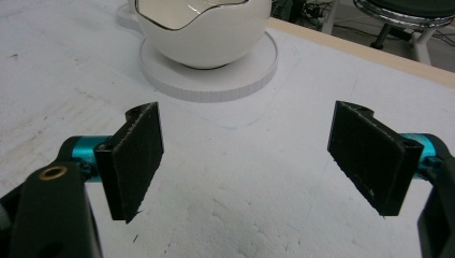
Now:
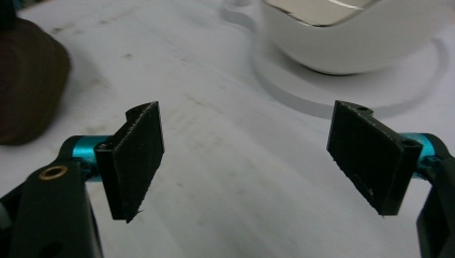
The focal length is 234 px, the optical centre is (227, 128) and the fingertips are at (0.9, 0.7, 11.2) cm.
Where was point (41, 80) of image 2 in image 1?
out of view
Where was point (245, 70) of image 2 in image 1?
[134, 68]
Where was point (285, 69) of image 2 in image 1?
[166, 66]
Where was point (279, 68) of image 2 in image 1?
[161, 65]
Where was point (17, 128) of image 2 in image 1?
out of view
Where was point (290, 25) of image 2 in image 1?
[155, 29]
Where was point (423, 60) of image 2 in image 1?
[264, 48]
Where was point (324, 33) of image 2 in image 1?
[178, 35]
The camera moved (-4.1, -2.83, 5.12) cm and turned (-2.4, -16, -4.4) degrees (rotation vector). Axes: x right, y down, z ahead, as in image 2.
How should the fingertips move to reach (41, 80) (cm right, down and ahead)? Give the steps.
Match in image 1: out of view, so can't triangulate
Estimated depth ≈ 19.1 cm
Right of the camera = (x − centre x) × depth ÷ focal length = (41 − 227) × 19.1 ÷ 234 = -15.2 cm
Down from the camera = (y − centre y) × depth ÷ focal length = (80 − 128) × 19.1 ÷ 234 = -3.9 cm
Offset = (right, down, depth) − fingertips = (-15.2, -3.9, 19.1) − (0.9, 0.7, 11.2) = (-16.1, -4.6, 7.9) cm
Would the fingertips close on that exact spot? no
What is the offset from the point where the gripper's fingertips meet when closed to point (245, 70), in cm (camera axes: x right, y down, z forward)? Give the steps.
Match in image 1: (134, 68)
Lens distortion: small
Corrected for the turn = (134, 68) rotated by (2.4, 16, 4.4) degrees = (208, 57)
Parallax in x = 208 − 245 = -37 px
Pixels from centre = 208 − 227 = -19 px
Depth = (focal length × move right − pixels from centre × move ahead) ÷ parallax = (234 × (-4.1) − (-19) × 5.12) ÷ (-37) = (-959.4 − (-97.28)) ÷ (-37) = -862.12 ÷ (-37) = 23.3 cm
Right of the camera = (x − centre x) × depth ÷ focal length = (245 − 227) × 23.3 ÷ 234 = 1.8 cm
Down from the camera = (y − centre y) × depth ÷ focal length = (70 − 128) × 23.3 ÷ 234 = -5.8 cm
Offset = (right, down, depth) − fingertips = (1.8, -5.8, 23.3) − (0.9, 0.7, 11.2) = (0.9, -6.5, 12.1) cm
Would the fingertips close on that exact spot? no
